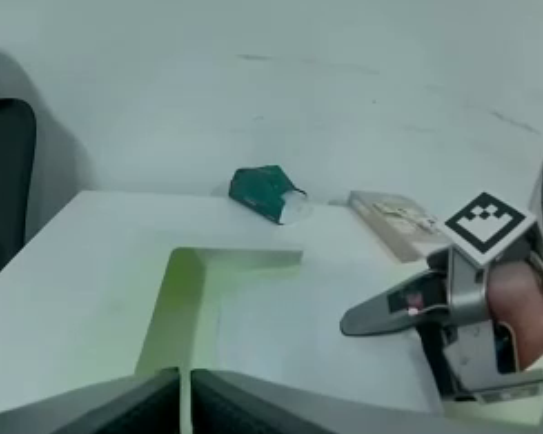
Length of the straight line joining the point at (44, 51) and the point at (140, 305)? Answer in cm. 61.9
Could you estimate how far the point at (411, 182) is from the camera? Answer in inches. 29.4
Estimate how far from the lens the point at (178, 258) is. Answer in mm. 367
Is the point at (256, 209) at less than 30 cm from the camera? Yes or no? no
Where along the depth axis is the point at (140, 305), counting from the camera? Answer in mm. 286
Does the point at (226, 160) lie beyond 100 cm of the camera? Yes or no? no
